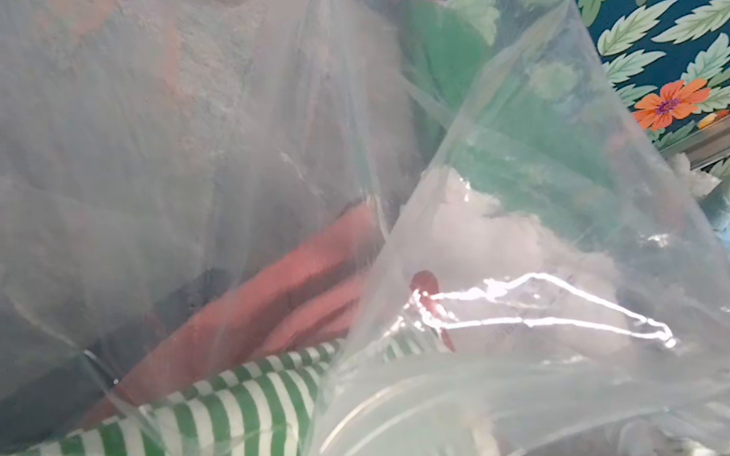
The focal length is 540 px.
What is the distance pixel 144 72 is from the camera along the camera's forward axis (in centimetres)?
26.4

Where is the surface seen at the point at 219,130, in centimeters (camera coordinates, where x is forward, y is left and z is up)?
(28.3, 7.9, 4.8)

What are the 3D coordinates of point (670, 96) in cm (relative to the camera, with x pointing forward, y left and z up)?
(67.7, -35.0, 14.0)

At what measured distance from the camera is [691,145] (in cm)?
76.3

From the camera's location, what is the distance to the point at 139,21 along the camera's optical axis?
275mm

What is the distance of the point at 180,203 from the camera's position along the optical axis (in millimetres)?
246

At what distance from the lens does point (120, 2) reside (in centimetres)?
27.2

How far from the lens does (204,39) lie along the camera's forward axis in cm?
30.4

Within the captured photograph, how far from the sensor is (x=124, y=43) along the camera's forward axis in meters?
0.262

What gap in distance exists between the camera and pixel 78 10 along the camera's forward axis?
0.251m

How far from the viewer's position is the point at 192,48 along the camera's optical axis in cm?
29.5

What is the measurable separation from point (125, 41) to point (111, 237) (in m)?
0.104

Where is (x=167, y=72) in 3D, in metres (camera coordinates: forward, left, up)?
(0.274, 0.103, 0.075)
